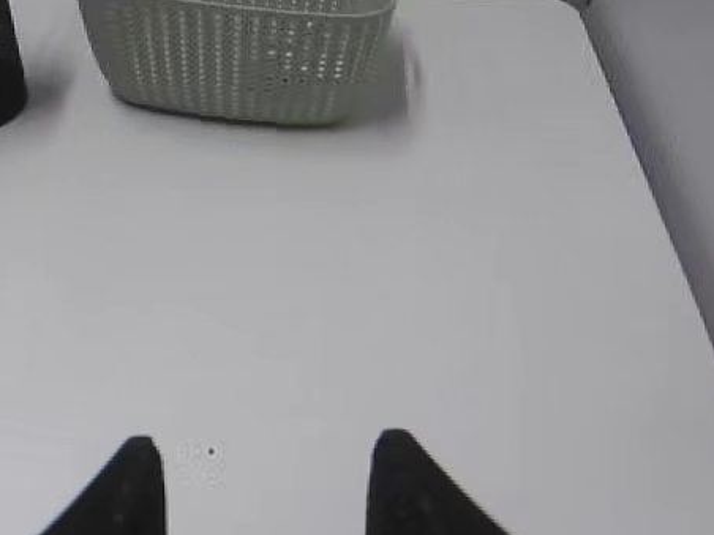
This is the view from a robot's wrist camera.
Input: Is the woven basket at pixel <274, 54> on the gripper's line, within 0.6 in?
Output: no
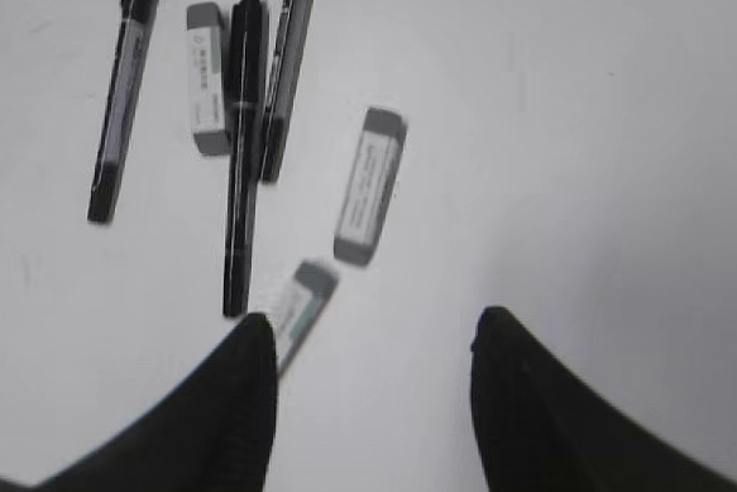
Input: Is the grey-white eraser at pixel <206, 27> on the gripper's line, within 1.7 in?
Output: no
